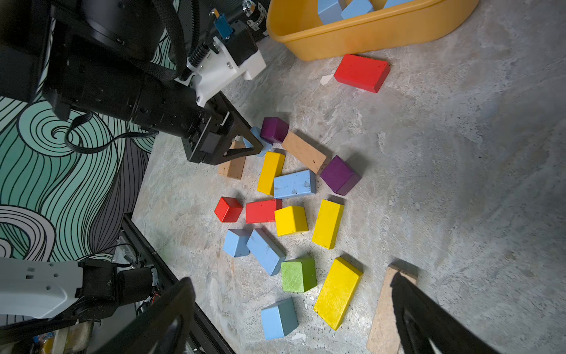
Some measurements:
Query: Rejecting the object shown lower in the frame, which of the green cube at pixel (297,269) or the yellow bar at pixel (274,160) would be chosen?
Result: the yellow bar
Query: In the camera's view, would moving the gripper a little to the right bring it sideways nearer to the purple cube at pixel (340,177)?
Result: yes
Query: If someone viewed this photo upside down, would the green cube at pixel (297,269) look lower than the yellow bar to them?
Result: no
